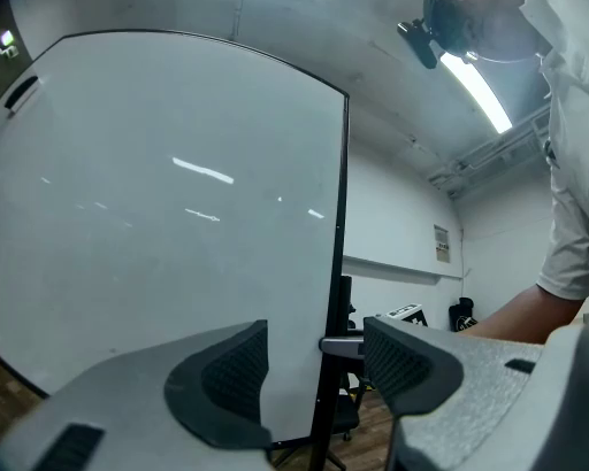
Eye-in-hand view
- the surface at 323,310-the surface at 203,251 closer to camera: surface at 203,251
- the surface at 435,229-the surface at 400,91 closer to camera: surface at 400,91
- the surface at 165,238-the surface at 385,175 closer to camera: surface at 165,238
- straight-line distance the surface at 268,199 to the surface at 400,91 (cm): 254
- the surface at 323,310 ↔ the surface at 435,229 distance (cm): 300
